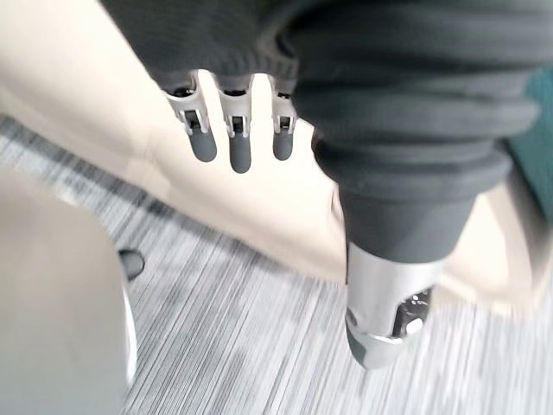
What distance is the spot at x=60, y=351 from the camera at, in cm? 14.2 cm
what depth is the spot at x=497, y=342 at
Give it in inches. 46.8 in
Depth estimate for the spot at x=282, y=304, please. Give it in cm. 73.0 cm
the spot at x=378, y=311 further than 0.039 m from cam yep
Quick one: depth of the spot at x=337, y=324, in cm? 79.5 cm
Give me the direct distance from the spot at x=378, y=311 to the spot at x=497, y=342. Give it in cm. 156.5 cm
